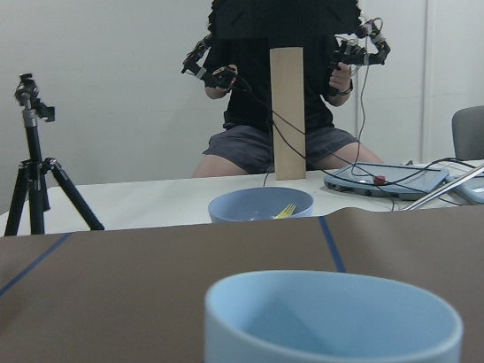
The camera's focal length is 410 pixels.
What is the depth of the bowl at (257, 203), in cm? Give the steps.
Physical size ≈ 19.6 cm
Edges: (208, 207), (313, 199)
Apparent size = √((313 − 208)² + (207 − 199)²) = 105 px
Depth = focal length × physical size ÷ apparent size = 410 × 19.6 ÷ 105 = 76.5 cm
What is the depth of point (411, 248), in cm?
53.7
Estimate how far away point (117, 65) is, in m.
2.37
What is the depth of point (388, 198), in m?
1.03
